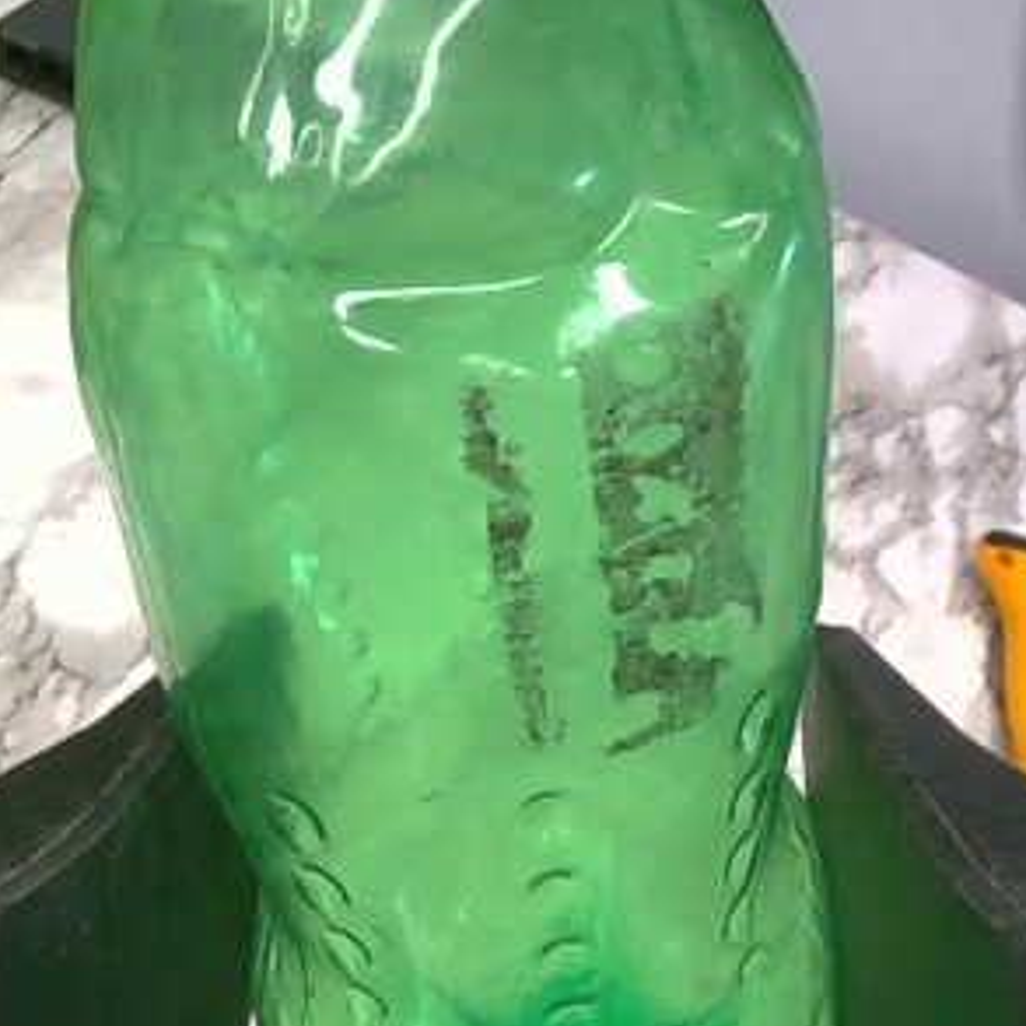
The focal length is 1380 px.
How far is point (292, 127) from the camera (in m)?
0.092
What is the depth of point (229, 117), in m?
0.092
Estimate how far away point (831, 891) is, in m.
0.126
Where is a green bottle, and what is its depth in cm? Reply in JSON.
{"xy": [453, 236], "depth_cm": 9.5}
